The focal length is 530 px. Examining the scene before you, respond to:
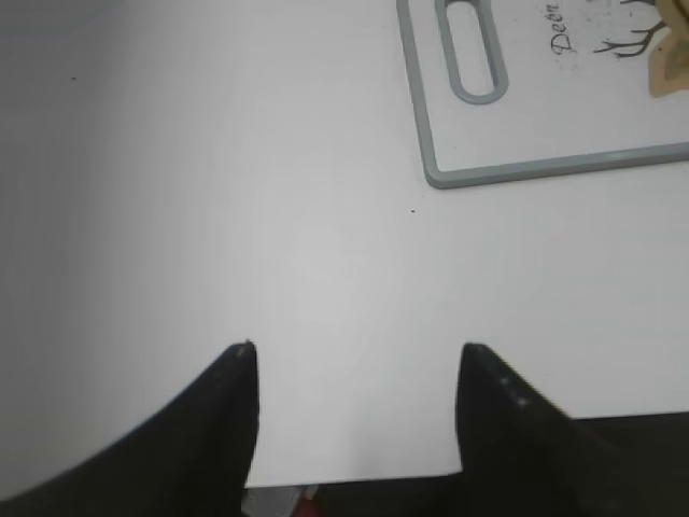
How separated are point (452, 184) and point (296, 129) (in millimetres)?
117

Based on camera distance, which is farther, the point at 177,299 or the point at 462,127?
the point at 462,127

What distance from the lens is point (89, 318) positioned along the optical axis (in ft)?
1.10

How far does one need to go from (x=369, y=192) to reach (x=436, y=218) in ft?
0.16

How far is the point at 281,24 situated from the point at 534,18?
0.622 feet

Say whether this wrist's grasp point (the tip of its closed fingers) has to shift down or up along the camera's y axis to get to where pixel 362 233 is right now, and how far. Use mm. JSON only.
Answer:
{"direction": "up", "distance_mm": 39}

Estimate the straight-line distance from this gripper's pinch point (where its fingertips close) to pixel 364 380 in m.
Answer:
0.20

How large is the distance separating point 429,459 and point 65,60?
389mm

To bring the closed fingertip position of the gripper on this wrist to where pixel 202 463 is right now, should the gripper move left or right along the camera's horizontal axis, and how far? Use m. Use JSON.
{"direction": "left", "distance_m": 0.024}

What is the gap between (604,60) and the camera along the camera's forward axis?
1.227 feet

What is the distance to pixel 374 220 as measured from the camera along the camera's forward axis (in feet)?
1.14

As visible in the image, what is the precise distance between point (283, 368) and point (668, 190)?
0.883ft

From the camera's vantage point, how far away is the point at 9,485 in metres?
0.30

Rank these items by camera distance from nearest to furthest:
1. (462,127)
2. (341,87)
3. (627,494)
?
(627,494), (462,127), (341,87)

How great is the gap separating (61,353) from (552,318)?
299 mm

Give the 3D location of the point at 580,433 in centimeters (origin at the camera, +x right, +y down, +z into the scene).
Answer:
(3.6, 2.9, 8.1)

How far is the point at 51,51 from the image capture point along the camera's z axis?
0.42m

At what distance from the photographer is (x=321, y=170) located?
364 millimetres

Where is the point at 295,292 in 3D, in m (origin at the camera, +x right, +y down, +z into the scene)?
(-0.033, 0.031, 0.333)

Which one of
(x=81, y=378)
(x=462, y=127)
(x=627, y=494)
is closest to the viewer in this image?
(x=627, y=494)

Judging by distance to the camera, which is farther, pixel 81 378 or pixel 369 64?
pixel 369 64

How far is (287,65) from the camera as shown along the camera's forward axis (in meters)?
0.40

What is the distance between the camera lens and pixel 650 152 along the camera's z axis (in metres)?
0.35

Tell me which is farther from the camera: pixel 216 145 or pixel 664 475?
pixel 216 145

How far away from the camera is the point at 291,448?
0.30 m

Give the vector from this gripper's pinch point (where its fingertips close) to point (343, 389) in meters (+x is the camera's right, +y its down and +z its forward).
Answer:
(-0.004, 0.053, 0.189)

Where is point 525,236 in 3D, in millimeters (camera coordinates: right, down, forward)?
(114, -5, 337)
